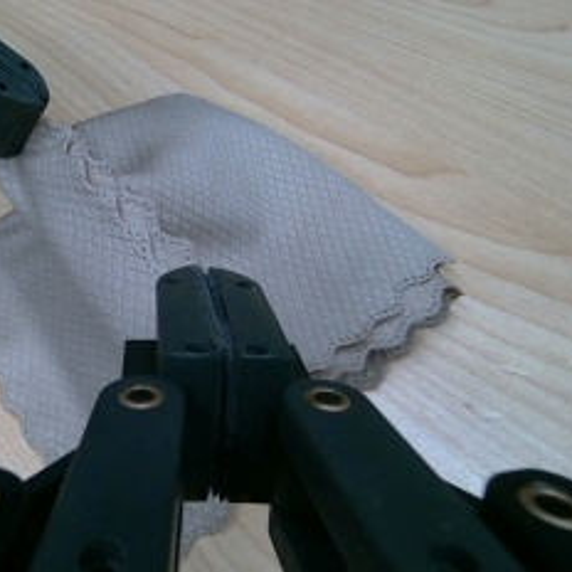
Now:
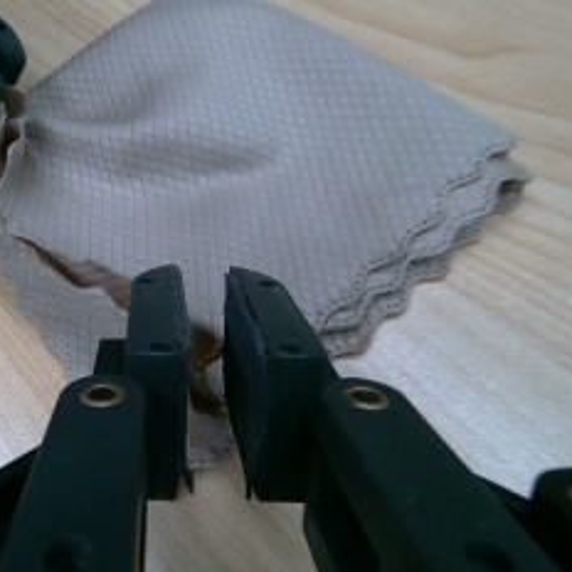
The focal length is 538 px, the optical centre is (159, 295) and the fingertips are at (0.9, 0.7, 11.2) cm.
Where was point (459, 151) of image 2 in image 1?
[411, 256]
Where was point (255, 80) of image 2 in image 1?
[240, 165]
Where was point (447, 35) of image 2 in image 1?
[391, 153]
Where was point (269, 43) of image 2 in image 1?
[254, 140]
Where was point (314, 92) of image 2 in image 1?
[289, 190]
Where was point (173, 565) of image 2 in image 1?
out of view
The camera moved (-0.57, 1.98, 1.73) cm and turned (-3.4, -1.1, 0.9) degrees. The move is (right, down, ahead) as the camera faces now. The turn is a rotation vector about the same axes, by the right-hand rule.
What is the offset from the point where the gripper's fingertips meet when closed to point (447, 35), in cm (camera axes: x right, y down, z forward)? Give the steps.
Same point in image 1: (391, 153)
Lens distortion: small
With the camera's turn undone = (391, 153) rotated by (3.4, 1.1, -0.9) degrees = (405, 113)
Disparity in y = 113 - 35 = 78 px
Pixels from centre = 113 - 295 = -182 px
Depth = (focal length * move down - pixels from centre * move ahead) / disparity = (538 * 1.98 - (-182) * 1.73) / 78 = (1065.24 - (-314.86)) / 78 = 1380.1 / 78 = 17.7 cm
Right of the camera = (x - centre x) * depth / focal length = (447 - 159) * 17.7 / 538 = 9.5 cm
Down from the camera = (y - centre y) * depth / focal length = (35 - 295) * 17.7 / 538 = -8.6 cm
Offset = (right, down, depth) - fingertips = (9.5, -8.6, 17.7) - (0.9, 0.7, 11.2) = (8.6, -9.3, 6.5) cm
Would closing now pinch that exact spot? no
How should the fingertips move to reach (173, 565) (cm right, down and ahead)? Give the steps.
Same point in image 1: out of view, so can't triangulate
Depth ~ 10.8 cm
Right of the camera = (x - centre x) * depth / focal length = (173 - 159) * 10.8 / 538 = 0.3 cm
Down from the camera = (y - centre y) * depth / focal length = (565 - 295) * 10.8 / 538 = 5.4 cm
Offset = (right, down, depth) - fingertips = (0.3, 5.4, 10.8) - (0.9, 0.7, 11.2) = (-0.6, 4.7, -0.4) cm
Would closing now pinch that exact spot? no
